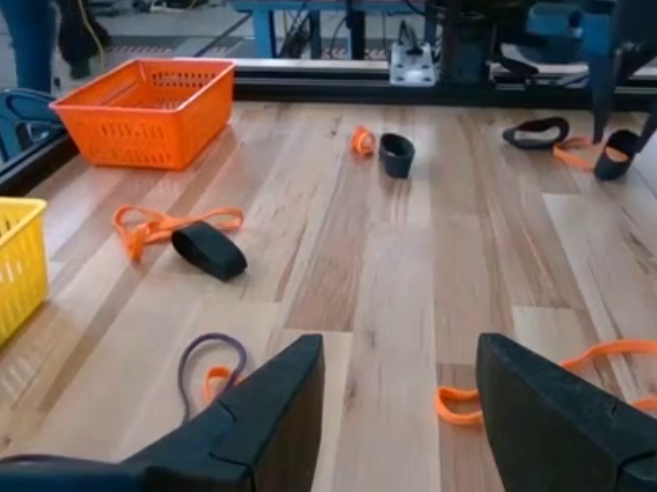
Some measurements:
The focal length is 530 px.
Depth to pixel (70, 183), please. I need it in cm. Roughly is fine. That's 45 centimeters.
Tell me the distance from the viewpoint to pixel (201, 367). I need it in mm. About 266 millimeters.
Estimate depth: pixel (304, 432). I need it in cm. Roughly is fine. Pixel (304, 432) sits about 8 centimeters away.
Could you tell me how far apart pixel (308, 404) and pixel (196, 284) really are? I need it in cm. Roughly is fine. Estimated: 25 centimeters.
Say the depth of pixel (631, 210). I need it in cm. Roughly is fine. Roughly 38 centimeters.
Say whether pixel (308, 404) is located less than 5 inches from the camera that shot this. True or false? true
